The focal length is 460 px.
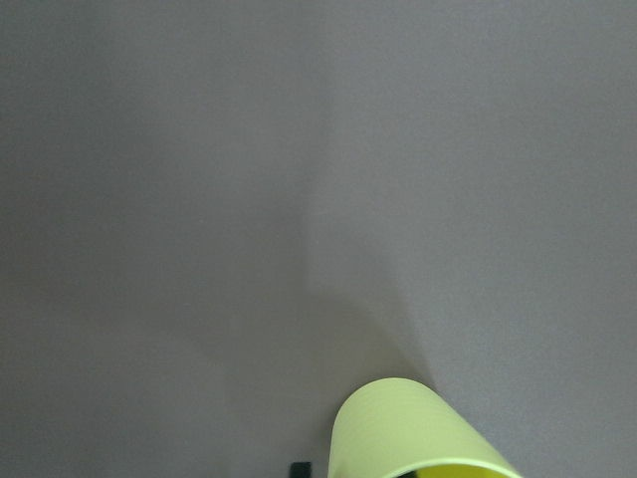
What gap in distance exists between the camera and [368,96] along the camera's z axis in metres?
0.21

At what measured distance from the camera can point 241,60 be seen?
0.667ft

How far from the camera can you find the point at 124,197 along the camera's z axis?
209 millimetres

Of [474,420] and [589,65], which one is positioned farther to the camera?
[474,420]

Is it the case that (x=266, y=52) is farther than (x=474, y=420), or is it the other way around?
(x=474, y=420)

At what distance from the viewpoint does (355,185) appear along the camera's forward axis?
21.3 centimetres

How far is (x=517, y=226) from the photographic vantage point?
8.66 inches

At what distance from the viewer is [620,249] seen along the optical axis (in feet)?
0.73

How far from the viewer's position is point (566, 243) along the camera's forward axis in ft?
0.73

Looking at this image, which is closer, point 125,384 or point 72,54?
point 72,54

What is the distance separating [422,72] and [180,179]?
11.9 centimetres

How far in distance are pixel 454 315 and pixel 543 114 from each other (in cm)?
10.3

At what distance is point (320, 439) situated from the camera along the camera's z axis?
23.0 cm

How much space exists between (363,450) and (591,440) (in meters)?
0.15

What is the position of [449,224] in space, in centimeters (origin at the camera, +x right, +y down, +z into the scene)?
(6.1, -0.8, 21.8)

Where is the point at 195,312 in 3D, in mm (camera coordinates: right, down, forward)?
(-58, 33, 218)

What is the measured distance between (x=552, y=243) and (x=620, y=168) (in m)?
0.05

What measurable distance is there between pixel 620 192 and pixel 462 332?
0.10m

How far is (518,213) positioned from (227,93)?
0.476 feet

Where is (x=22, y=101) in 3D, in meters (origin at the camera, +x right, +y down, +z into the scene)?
(-0.129, -0.061, 0.201)

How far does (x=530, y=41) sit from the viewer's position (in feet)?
0.68
